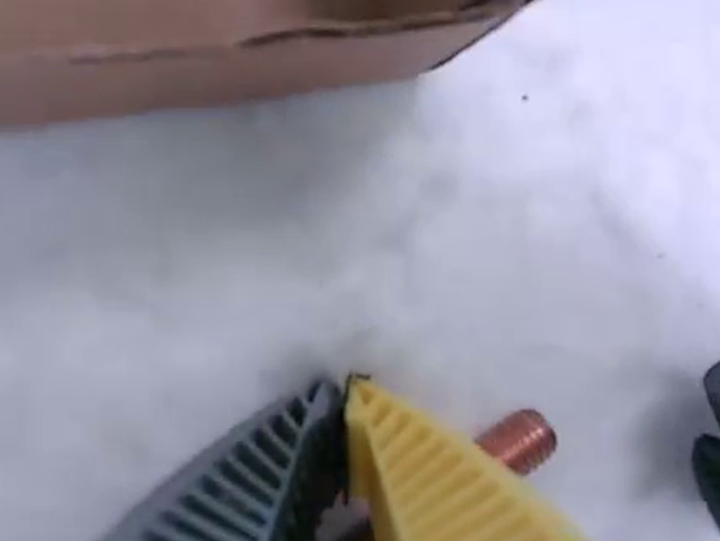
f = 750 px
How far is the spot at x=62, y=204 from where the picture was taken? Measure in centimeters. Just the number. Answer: 14.5
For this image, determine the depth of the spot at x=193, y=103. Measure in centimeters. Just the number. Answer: 14.5
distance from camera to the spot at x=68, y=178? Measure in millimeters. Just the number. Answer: 145
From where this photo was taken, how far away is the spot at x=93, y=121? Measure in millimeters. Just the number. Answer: 145
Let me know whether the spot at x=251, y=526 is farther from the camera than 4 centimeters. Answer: yes
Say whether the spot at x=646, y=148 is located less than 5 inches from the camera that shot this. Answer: no
